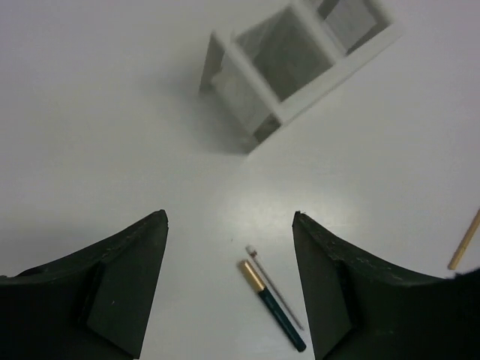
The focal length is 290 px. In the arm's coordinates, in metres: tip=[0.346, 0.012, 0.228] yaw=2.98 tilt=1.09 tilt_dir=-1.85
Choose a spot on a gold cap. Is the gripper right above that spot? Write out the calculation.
Gold cap: at (253, 279)
Where the gripper would land: (197, 232)
Offset right in the picture: about 0.070 m
Offset up in the picture: about -0.057 m
Picture right, in the arm's axes = (cos(yaw), sin(yaw)) = (cos(2.98), sin(2.98)) = (-0.987, 0.161)
Picture up, in the arm's axes = (-sin(yaw), cos(yaw)) = (-0.161, -0.987)
Move = offset right * picture right + offset up * picture up = 0.070 * (-0.987, 0.161) + (-0.057) * (-0.161, -0.987) = (-0.060, 0.068) m
New position = tip + move = (0.346, 0.012) + (-0.060, 0.068) = (0.286, 0.080) m
Length of the move = sqrt((-0.060)^2 + 0.068^2) = 0.091 m
Lined up (within 0.02 m)? 0.091 >= 0.02, so no
